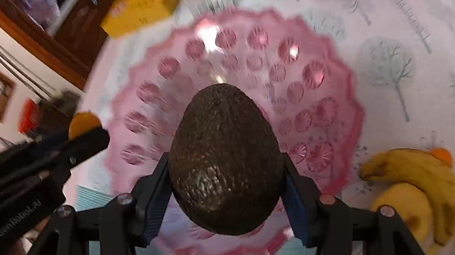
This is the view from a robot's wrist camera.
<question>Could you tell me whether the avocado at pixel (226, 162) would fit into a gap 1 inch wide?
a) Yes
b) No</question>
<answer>b</answer>
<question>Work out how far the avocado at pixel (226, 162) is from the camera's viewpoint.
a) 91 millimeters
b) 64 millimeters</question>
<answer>a</answer>
